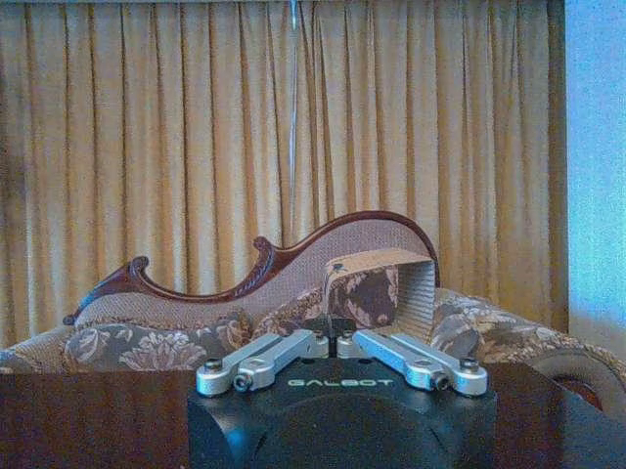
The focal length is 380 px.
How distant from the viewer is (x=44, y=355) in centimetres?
141.6

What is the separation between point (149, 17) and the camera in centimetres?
221.7

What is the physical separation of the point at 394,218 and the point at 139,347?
1.19 meters

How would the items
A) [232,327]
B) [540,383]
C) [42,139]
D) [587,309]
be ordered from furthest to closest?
[42,139] > [587,309] > [232,327] > [540,383]

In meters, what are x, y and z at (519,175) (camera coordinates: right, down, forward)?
(1.286, -0.375, 2.328)

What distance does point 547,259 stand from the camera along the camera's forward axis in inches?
91.11

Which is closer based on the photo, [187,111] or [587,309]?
[587,309]

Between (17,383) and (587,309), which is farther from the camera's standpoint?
(587,309)

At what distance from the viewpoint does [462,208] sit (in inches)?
91.30

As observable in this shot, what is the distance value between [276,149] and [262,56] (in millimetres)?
554

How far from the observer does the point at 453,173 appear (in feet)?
7.54

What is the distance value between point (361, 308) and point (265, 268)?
0.51m

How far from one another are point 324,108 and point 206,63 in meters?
0.73

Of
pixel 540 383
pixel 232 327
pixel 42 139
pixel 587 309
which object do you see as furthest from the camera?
pixel 42 139

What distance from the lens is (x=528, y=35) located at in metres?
2.31

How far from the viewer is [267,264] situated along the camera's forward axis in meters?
1.75

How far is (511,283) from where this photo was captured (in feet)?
7.64

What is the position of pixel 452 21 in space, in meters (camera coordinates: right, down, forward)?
(0.858, -1.292, 2.283)

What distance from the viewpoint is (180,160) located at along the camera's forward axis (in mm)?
2223

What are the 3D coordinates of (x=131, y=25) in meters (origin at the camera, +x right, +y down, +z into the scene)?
(-1.038, -1.233, 2.216)

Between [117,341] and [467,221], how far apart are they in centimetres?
197.1

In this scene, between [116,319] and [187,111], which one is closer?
[116,319]

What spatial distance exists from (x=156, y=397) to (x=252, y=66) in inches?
84.03
